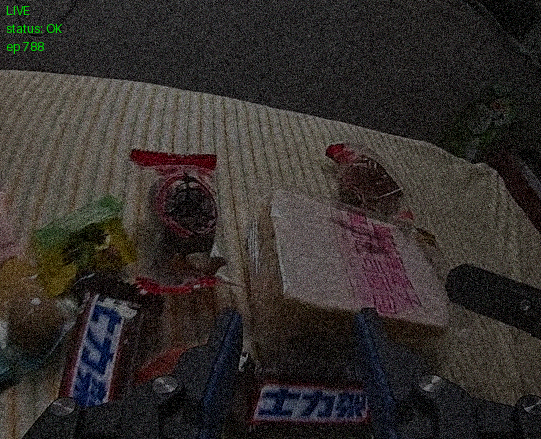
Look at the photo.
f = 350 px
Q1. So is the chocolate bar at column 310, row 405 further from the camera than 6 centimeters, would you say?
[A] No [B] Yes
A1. B

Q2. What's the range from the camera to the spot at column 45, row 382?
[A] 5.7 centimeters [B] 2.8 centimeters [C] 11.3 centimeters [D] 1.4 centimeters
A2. C

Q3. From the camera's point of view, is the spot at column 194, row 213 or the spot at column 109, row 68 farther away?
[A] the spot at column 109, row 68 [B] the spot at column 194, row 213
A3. A

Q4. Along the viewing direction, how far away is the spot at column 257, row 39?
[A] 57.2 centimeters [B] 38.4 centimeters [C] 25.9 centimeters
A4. A

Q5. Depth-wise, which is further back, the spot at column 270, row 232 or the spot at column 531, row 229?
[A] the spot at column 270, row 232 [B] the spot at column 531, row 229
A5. B

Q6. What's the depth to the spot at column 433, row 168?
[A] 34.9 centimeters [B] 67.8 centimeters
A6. A

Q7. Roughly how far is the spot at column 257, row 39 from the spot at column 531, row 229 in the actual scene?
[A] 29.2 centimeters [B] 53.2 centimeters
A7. B

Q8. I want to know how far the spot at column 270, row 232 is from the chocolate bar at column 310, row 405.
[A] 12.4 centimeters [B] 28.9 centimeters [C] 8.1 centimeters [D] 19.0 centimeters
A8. C

